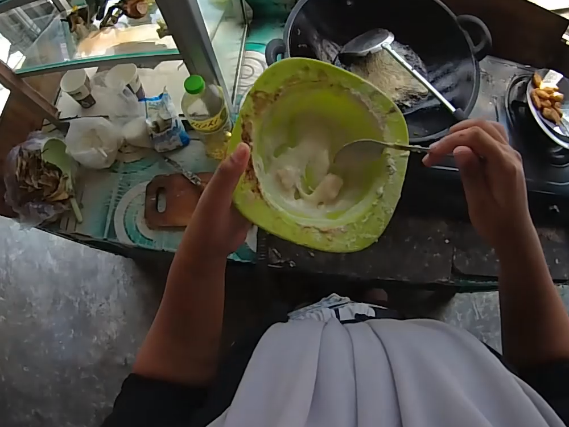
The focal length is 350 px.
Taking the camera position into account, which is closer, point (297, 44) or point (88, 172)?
point (297, 44)

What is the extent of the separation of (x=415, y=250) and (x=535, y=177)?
0.374m

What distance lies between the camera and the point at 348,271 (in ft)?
2.239

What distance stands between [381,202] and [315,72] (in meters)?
0.141

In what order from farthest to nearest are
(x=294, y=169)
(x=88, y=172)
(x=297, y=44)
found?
(x=88, y=172)
(x=297, y=44)
(x=294, y=169)

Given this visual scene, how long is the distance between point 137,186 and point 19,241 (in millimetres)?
1536

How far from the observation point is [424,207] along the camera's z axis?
0.686 m

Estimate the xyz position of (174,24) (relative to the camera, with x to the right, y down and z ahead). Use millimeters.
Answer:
(-154, -262, 419)

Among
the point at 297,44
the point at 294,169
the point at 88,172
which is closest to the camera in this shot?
the point at 294,169

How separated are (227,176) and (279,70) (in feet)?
0.370

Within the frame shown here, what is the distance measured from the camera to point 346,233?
32.3 centimetres

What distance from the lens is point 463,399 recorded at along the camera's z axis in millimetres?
177

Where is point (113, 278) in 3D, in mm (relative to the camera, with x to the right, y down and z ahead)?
(-801, 312, 1492)

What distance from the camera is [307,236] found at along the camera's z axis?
1.015 ft

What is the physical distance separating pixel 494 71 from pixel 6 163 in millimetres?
1214

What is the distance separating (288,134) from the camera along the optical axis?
34.8 centimetres

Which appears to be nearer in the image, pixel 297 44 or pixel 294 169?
pixel 294 169

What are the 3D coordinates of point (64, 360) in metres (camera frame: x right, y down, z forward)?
(-1.140, 0.781, 1.444)

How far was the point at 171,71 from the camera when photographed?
0.780 meters

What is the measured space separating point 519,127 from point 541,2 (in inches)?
14.46

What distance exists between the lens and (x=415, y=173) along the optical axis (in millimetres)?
696

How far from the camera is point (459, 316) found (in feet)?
4.734
